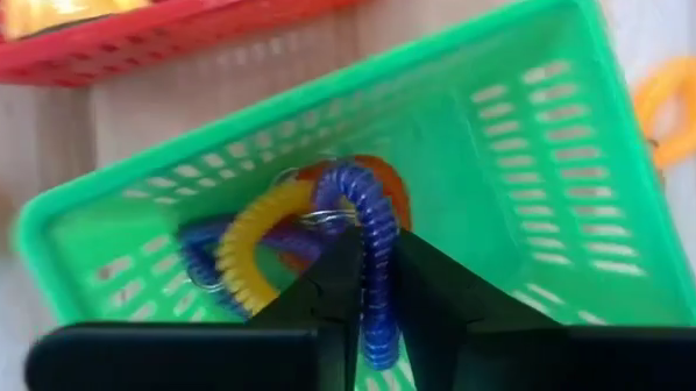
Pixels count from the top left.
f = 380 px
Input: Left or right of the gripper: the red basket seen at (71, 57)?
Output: Left
